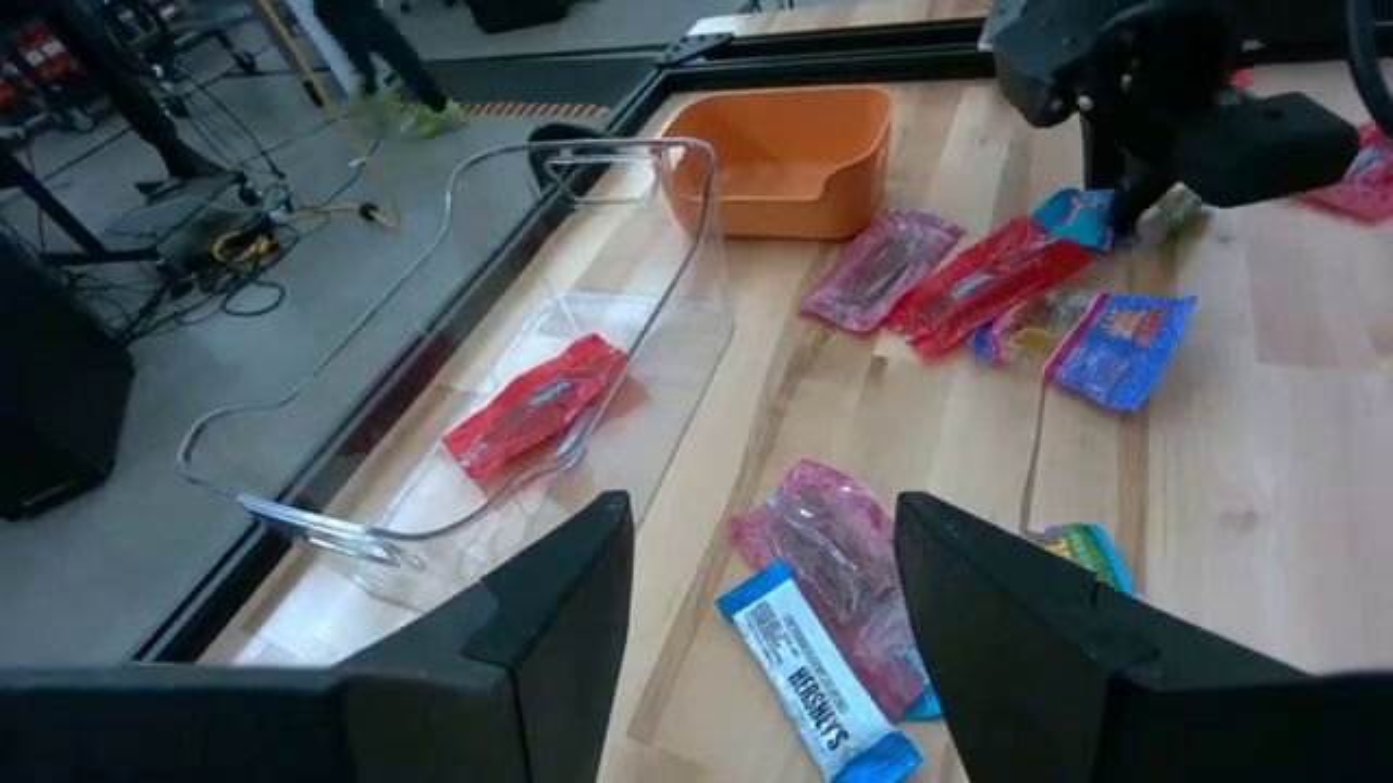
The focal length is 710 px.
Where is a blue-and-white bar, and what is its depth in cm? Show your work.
Location: (817, 662)
Edges: (784, 707), (847, 663)
Size in pixels = √((847 − 784)² + (707 − 663)²) = 77 px
Physical size ≈ 2.8 cm
Distance from the camera = focal length × physical size ÷ size in pixels = 710 × 2.8 ÷ 77 = 25.8 cm
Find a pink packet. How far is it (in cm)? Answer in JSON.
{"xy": [839, 547], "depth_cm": 30.2}
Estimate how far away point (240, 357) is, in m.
2.18
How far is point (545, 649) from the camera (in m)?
0.06
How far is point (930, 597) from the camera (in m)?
0.09
